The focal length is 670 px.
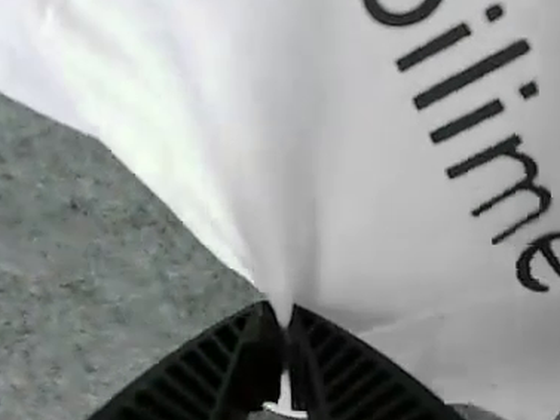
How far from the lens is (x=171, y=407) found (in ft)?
0.329

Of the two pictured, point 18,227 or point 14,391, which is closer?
point 18,227

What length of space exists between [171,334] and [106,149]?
2.79 inches

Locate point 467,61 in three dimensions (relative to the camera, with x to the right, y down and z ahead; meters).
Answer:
(0.040, -0.032, 0.143)

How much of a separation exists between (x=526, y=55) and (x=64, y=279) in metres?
0.146

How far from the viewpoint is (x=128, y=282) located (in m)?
0.208

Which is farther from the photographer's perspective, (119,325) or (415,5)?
(119,325)

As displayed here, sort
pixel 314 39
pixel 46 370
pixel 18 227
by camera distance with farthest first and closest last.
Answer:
pixel 46 370, pixel 18 227, pixel 314 39

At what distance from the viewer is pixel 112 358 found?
9.00 inches

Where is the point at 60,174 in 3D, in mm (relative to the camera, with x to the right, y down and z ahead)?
(-59, -10, 185)

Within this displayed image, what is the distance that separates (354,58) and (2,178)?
0.104 meters

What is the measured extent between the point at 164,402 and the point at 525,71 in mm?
100

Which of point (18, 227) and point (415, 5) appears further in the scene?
point (18, 227)

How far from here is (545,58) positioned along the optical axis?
0.142 m

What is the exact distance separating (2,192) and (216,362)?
0.104 meters

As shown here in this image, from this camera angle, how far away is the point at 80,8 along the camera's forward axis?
0.140m

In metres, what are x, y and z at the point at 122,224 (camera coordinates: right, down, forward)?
(-0.045, 0.004, 0.194)

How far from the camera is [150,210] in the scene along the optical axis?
19.0 cm

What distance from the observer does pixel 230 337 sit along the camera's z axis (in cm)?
12.2

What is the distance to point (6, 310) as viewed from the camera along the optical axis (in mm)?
218

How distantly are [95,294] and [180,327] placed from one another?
28 mm

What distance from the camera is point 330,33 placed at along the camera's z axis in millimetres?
139

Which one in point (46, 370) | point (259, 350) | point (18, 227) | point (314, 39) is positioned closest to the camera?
point (259, 350)
